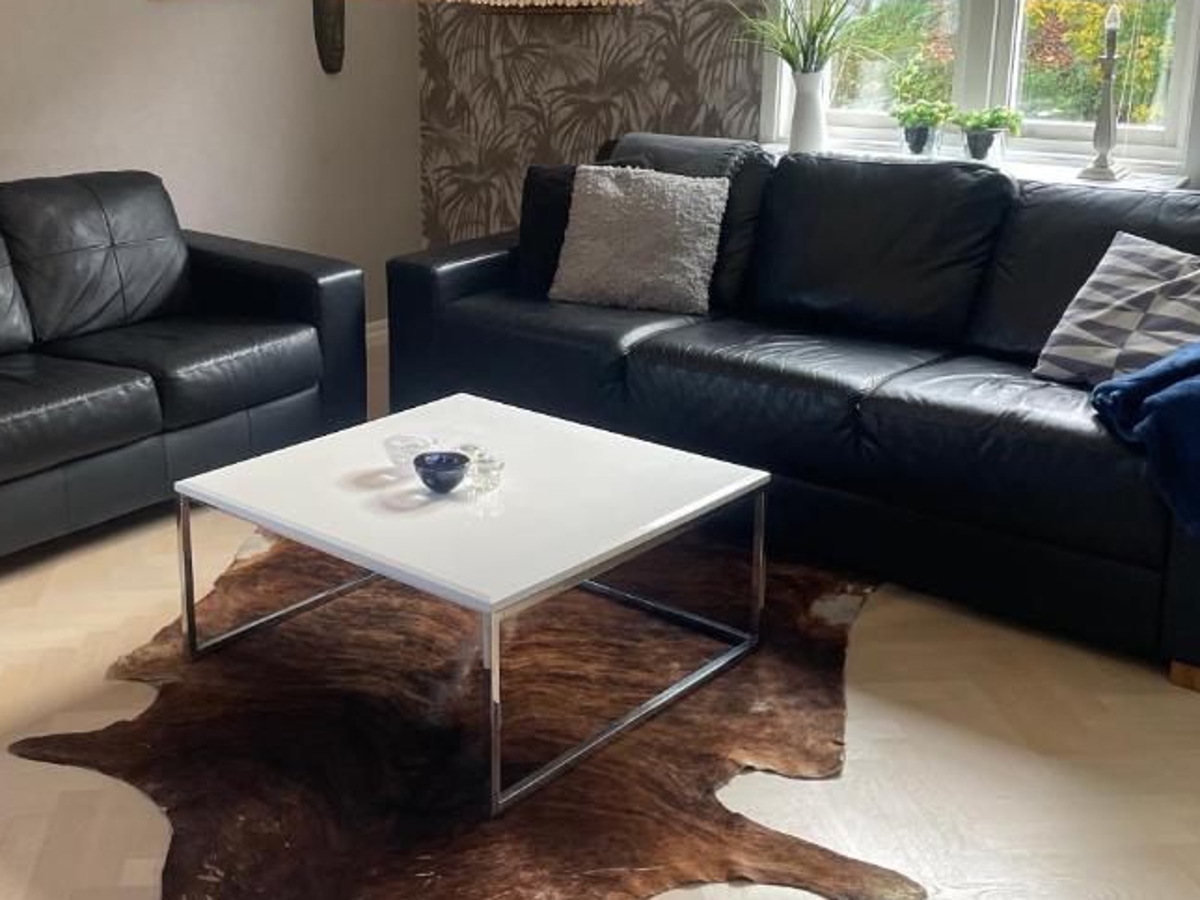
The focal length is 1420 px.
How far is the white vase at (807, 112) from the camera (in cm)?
439.8
